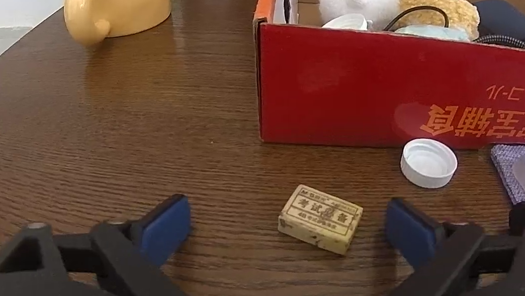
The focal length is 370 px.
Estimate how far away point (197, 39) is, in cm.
31.0
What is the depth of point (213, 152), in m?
0.197
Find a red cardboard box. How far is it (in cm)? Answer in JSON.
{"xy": [391, 88], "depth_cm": 17.6}
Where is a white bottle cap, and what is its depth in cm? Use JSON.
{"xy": [428, 163], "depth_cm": 18.5}
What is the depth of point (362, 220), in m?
0.164
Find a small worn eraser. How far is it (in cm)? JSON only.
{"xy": [320, 225], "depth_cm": 14.7}
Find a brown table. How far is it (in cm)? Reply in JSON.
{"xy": [92, 128], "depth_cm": 20.9}
